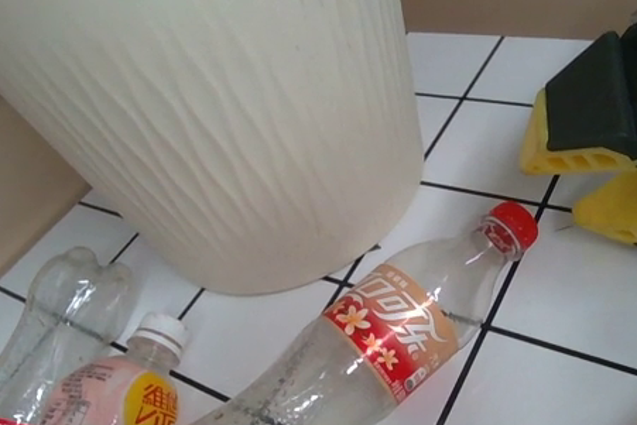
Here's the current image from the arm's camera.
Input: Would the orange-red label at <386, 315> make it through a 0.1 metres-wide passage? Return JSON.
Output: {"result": true}
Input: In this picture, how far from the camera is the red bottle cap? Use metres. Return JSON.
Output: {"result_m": 0.310}
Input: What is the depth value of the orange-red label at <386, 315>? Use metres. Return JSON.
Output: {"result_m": 0.270}
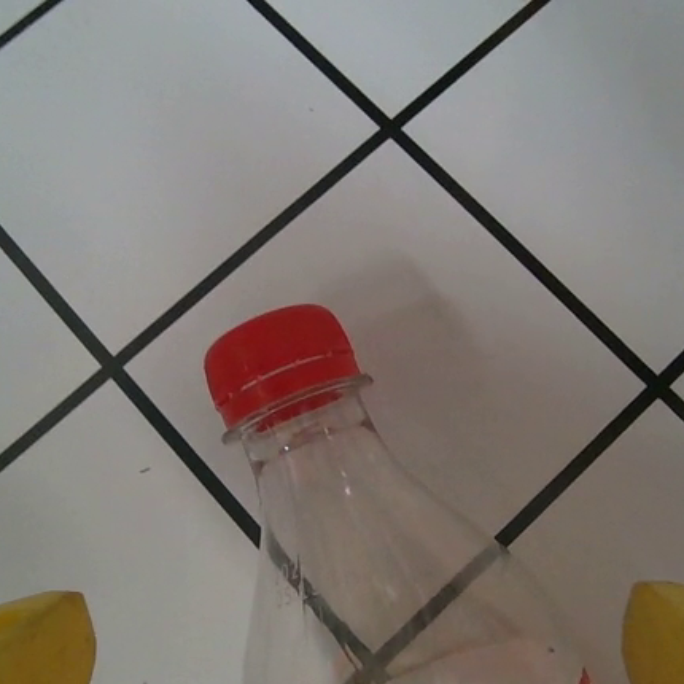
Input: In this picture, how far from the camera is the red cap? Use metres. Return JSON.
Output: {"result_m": 0.122}
